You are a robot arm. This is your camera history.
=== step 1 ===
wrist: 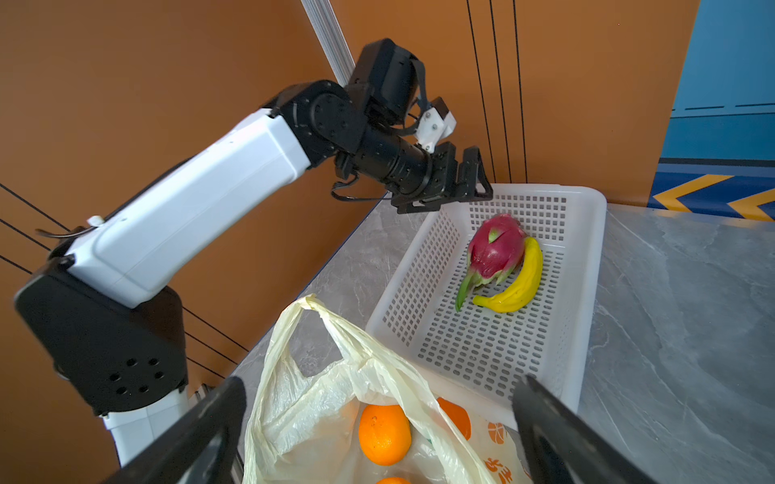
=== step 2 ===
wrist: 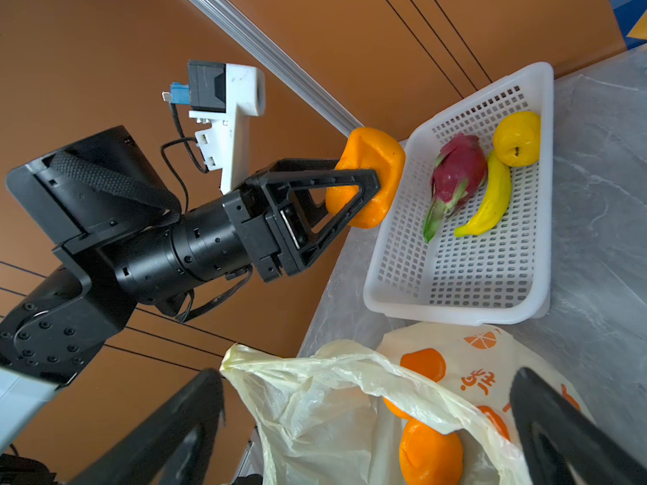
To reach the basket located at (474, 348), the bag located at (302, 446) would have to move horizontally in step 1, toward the right.
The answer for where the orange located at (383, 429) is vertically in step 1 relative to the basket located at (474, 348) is down.
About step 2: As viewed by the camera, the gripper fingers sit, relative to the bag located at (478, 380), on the left.
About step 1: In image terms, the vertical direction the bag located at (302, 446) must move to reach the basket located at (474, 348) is up.
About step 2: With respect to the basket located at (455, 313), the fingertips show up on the left side of the frame.
